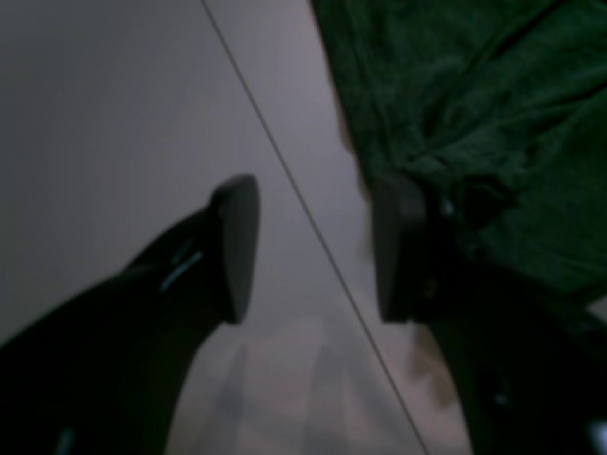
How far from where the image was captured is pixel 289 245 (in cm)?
19.6

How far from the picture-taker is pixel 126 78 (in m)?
0.206

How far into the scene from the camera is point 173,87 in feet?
0.672

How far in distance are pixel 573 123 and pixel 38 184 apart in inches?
12.42

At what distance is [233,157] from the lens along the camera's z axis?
201mm

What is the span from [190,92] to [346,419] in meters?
0.206

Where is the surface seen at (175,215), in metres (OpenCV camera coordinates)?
(-0.071, -0.007, 0.199)

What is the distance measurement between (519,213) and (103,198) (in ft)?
0.787

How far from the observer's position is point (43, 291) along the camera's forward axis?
0.644 ft

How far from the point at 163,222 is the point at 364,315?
0.409ft

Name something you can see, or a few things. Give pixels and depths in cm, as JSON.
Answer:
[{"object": "cloth", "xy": [516, 126], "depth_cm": 20.0}]

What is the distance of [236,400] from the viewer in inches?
7.47

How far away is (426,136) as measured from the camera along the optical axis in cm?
20.0

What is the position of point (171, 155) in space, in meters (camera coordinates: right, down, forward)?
(-0.075, -0.041, 0.202)

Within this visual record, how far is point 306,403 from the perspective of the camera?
0.619 feet
